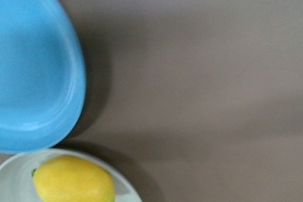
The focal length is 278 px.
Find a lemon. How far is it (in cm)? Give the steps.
Position in the image: (73, 186)
Endpoints: (33, 173), (113, 200)
Apparent size = √((113 − 33)² + (200 − 173)²) = 84 px
Actual size ≈ 9.1 cm
Distance from the camera = focal length × actual size ÷ apparent size = 278 × 9.1 ÷ 84 = 30.1 cm
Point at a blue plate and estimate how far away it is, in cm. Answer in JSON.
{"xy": [8, 71], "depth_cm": 26.9}
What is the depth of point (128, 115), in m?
0.28
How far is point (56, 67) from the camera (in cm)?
25.7
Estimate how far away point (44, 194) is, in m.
0.29
